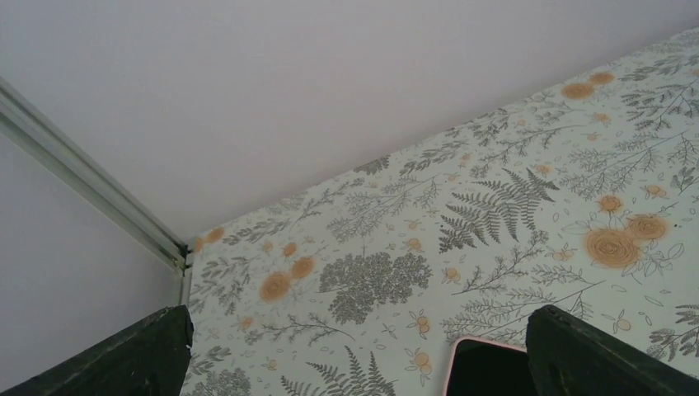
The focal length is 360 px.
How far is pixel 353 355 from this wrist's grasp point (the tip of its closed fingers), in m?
0.284

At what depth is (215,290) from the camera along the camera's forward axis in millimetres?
465

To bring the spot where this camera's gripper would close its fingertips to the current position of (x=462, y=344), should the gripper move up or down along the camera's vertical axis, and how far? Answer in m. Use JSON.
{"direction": "down", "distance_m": 0.096}

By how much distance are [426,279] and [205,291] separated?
0.948 feet

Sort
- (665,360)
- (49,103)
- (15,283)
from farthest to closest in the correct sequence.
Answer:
(49,103)
(15,283)
(665,360)

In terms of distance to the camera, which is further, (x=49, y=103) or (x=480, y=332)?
(x=49, y=103)

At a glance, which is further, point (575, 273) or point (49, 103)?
point (49, 103)

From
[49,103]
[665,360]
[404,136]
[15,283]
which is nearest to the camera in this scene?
[665,360]

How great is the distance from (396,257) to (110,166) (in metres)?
0.387

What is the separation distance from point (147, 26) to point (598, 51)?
59.6 centimetres

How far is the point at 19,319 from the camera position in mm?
314

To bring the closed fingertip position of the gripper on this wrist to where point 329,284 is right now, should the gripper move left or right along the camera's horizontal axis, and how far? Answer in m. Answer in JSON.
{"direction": "left", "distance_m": 0.027}

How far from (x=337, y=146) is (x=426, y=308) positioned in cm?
26.7

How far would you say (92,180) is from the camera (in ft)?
1.449

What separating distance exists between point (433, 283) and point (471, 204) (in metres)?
0.115

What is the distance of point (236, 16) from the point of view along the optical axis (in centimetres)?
38.0

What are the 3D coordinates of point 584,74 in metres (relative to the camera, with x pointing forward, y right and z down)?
(0.520, 0.343, -0.180)

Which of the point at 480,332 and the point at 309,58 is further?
the point at 309,58

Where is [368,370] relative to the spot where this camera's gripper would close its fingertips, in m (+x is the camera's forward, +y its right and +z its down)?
(0.242, 0.015, 0.130)

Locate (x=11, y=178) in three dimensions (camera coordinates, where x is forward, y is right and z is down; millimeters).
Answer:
(358, -343, -19)

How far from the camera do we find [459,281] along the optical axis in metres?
0.368

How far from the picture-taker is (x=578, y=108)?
0.479m

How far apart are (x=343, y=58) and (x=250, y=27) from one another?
0.114m

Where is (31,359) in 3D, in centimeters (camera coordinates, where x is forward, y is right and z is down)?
(31.1, -28.1, 14.2)

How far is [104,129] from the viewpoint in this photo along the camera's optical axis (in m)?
0.428

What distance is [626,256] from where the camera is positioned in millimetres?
332

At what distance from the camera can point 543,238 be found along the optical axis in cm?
37.0
